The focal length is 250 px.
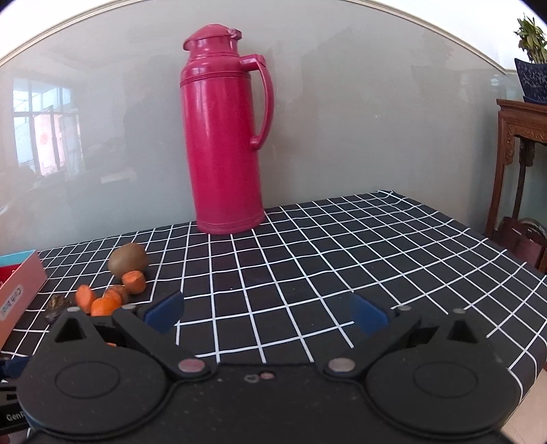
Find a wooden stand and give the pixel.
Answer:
(523, 154)

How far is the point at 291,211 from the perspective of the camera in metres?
0.529

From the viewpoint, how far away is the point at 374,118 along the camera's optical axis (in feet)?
1.839

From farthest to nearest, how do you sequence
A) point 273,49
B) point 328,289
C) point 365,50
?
point 365,50 > point 273,49 > point 328,289

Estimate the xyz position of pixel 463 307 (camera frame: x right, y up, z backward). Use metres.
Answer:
(0.218, -0.084, -0.212)

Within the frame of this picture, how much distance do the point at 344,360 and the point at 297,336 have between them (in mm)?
177

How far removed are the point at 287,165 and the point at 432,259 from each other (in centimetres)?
36.6

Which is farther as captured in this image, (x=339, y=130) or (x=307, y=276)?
(x=339, y=130)

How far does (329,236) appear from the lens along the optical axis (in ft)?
1.335

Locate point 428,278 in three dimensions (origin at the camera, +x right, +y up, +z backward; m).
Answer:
(0.204, -0.058, -0.272)

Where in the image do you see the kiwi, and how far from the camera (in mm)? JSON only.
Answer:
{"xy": [127, 259], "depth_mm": 308}

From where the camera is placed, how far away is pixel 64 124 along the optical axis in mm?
394

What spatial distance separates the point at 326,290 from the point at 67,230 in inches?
23.30

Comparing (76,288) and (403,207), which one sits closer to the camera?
(76,288)

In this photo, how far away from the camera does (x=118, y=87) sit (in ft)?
1.326

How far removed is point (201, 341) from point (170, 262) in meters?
0.178

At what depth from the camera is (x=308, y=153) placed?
21.95 inches

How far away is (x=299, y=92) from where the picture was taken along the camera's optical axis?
19.77 inches

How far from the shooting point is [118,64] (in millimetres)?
383
